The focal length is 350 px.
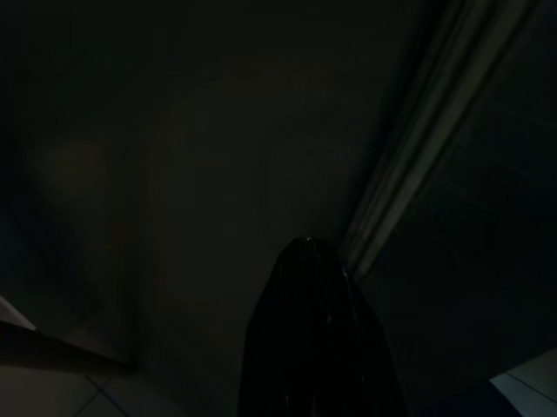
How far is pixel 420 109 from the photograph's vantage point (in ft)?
0.236

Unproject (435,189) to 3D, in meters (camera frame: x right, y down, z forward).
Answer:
(0.035, -0.005, 0.079)

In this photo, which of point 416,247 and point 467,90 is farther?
point 416,247

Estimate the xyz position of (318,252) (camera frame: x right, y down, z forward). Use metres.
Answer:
(0.009, 0.010, 0.083)

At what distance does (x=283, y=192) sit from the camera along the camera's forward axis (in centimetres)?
10.4

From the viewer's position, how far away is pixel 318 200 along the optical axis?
9.9 cm

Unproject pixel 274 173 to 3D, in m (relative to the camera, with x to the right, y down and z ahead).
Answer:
(-0.002, -0.011, 0.102)

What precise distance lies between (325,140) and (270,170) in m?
0.022

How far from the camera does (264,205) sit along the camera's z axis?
0.111m

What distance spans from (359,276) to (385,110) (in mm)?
48

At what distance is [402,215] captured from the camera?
85 millimetres

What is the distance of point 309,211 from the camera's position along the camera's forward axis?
10.3cm

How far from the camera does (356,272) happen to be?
101mm

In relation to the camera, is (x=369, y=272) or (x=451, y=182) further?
(x=369, y=272)

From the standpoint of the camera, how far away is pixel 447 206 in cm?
7.9

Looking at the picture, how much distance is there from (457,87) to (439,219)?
30 millimetres

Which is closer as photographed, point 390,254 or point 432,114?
point 432,114

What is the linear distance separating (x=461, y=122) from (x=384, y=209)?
0.027 metres

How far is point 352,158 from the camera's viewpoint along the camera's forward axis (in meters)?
0.086

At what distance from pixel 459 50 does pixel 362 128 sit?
24mm

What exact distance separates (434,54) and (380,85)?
12 millimetres
